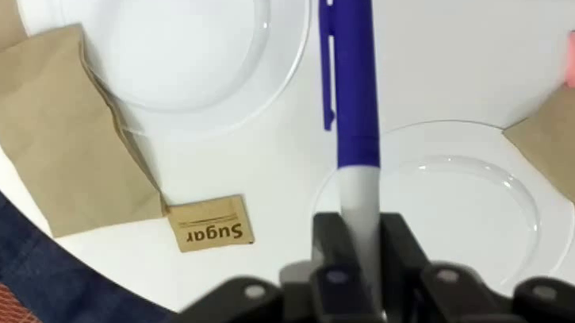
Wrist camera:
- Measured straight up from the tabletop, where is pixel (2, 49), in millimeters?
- About 0mm.
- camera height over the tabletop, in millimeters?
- About 355mm.
